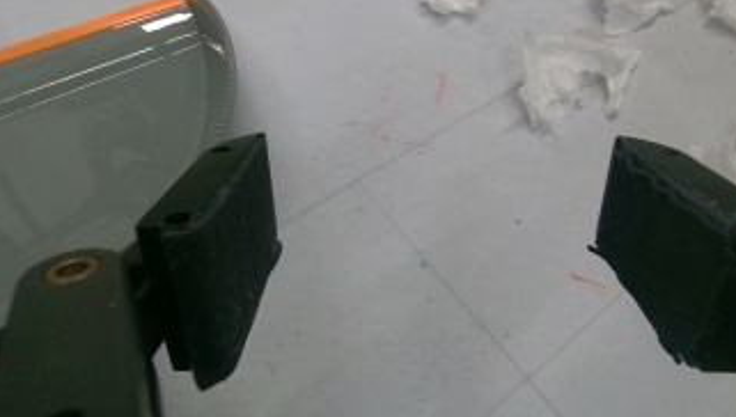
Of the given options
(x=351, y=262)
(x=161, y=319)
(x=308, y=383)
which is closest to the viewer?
(x=161, y=319)

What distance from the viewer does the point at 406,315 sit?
0.528ft

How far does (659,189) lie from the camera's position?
84mm

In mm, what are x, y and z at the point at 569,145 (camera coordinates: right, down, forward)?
(82, -26, 196)

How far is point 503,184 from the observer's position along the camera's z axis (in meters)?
0.19

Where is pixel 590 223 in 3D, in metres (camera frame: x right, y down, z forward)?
(0.082, 0.005, 0.177)

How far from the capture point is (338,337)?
0.516 ft

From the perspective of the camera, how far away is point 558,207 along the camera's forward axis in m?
0.18

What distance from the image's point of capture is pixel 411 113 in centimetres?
20.6

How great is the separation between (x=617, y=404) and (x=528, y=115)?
0.380ft

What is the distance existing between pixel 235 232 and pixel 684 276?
0.254 ft

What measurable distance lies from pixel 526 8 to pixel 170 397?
0.741ft

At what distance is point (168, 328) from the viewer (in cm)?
8.2

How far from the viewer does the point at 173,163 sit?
19.3 centimetres

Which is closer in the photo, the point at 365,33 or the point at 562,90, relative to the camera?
the point at 562,90

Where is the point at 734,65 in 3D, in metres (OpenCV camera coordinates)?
(0.171, -0.067, 0.218)

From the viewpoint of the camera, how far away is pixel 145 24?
229mm

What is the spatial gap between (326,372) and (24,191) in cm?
13.0

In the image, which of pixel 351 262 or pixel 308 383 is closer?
pixel 308 383

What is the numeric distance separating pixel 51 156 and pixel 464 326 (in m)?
0.17

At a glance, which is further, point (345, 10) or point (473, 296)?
point (345, 10)

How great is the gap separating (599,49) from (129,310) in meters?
0.21

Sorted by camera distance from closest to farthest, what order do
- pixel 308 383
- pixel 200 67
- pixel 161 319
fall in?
1. pixel 161 319
2. pixel 308 383
3. pixel 200 67
